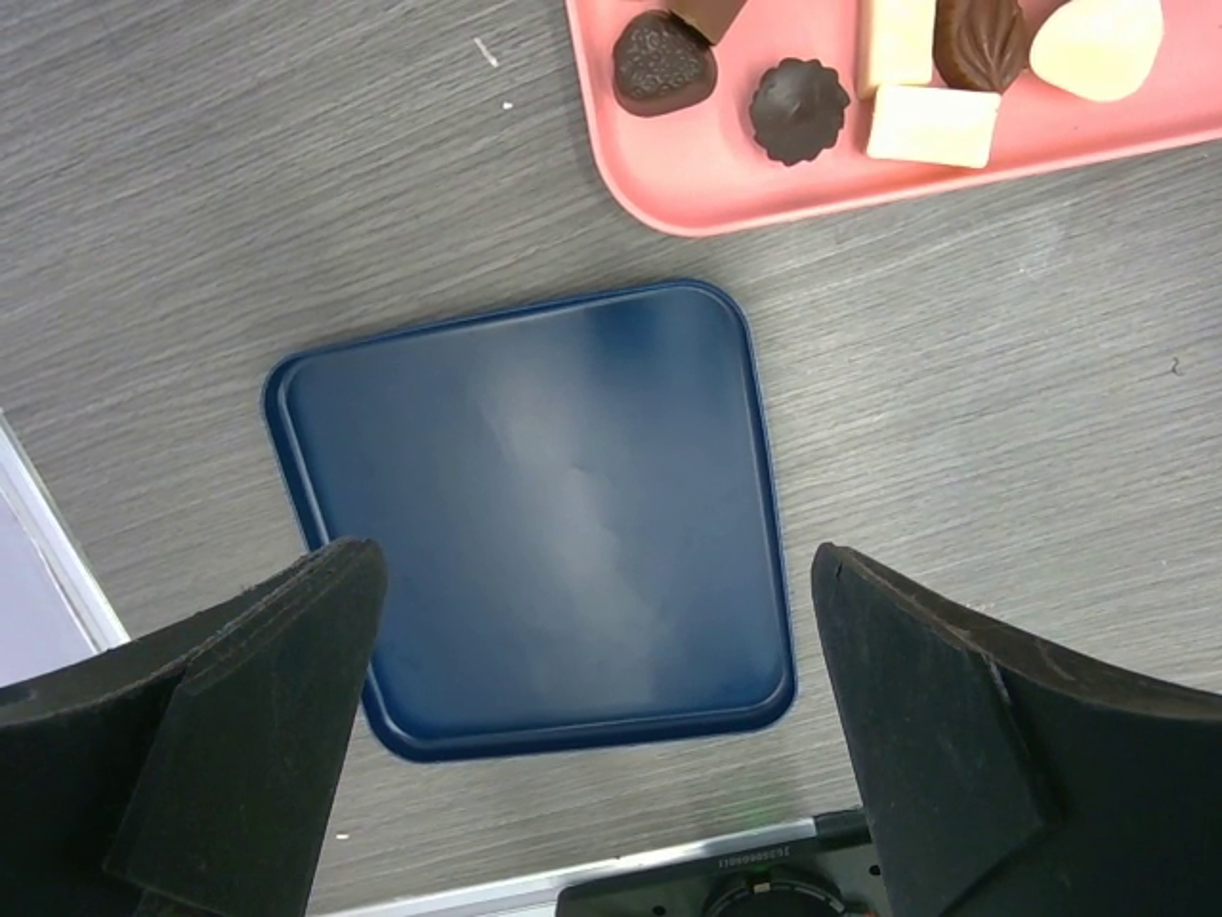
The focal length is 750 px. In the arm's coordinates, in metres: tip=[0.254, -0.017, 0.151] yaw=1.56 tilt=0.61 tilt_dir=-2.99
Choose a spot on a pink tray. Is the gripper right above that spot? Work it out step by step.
Pink tray: at (690, 172)
Spot straight below the gripper: (639, 410)
Offset right in the image ≈ 0.017 m
Offset up in the image ≈ 0.083 m
Image right, in the arm's axes = (cos(yaw), sin(yaw)) = (cos(1.56), sin(1.56)) = (0.011, 1.000)
Image up, in the arm's axes = (-sin(yaw), cos(yaw)) = (-1.000, 0.011)
Move = offset right × image right + offset up × image up = 0.017 × (0.011, 1.000) + 0.083 × (-1.000, 0.011) = (-0.083, 0.018) m
Target = tip + move = (0.254, -0.017) + (-0.083, 0.018) = (0.171, 0.001) m
Length of the move = √((-0.083)² + 0.018²) = 0.085 m
Lined up (within 0.02 m)? 0.085 ≥ 0.02, so no
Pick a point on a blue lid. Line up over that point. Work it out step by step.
Blue lid: at (554, 467)
Spot straight below the gripper: (639, 410)
Offset right in the image ≈ -0.033 m
Offset up in the image ≈ -0.023 m
Image right, in the arm's axes = (cos(yaw), sin(yaw)) = (cos(1.56), sin(1.56)) = (0.011, 1.000)
Image up, in the arm's axes = (-sin(yaw), cos(yaw)) = (-1.000, 0.011)
Move = offset right × image right + offset up × image up = -0.033 × (0.011, 1.000) + (-0.023) × (-1.000, 0.011) = (0.023, -0.033) m
Target = tip + move = (0.254, -0.017) + (0.023, -0.033) = (0.277, -0.050) m
Length of the move = √(0.023² + (-0.033)²) = 0.040 m
Already lined up (within 0.02 m)? 0.040 ≥ 0.02, so no
